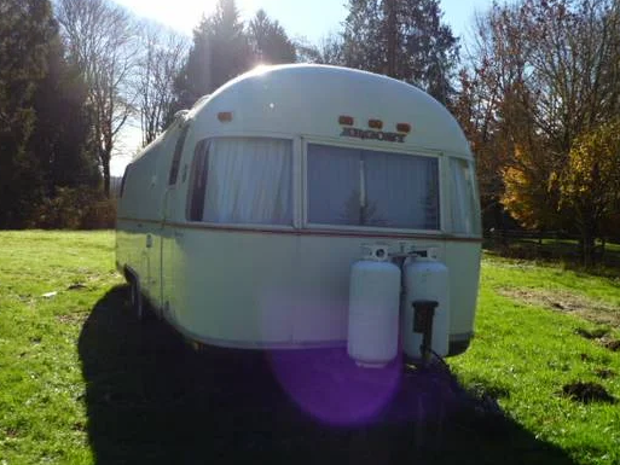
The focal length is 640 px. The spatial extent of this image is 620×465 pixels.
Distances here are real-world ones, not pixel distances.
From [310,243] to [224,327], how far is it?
0.89m

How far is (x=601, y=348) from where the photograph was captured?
7.77 metres

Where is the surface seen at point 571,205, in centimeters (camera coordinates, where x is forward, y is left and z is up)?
(2001, -816, 83)

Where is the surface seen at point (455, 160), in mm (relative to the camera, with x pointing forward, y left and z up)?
(5563, -1264, 633)

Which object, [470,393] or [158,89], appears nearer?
[470,393]

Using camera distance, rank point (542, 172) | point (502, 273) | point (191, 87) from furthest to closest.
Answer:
point (191, 87) > point (542, 172) > point (502, 273)

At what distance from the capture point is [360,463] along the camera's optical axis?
434cm

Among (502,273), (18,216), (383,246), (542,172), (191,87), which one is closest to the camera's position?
(383,246)

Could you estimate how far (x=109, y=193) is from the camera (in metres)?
37.8

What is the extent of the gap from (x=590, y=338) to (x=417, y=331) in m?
4.91

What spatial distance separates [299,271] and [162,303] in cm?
191

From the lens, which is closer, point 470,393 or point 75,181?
point 470,393

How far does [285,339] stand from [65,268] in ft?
34.6

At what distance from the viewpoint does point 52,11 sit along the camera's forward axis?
110ft

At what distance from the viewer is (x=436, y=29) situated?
3256cm

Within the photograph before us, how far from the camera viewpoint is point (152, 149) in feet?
26.0

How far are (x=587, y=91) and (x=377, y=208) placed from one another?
1807 centimetres

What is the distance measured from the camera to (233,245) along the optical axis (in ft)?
15.3

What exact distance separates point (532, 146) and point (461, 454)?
721 inches

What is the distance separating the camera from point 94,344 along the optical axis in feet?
24.2

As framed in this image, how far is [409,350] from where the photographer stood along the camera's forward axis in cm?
468

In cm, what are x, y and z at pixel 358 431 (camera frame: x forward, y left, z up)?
(488, -37, -151)

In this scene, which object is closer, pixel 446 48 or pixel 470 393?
pixel 470 393
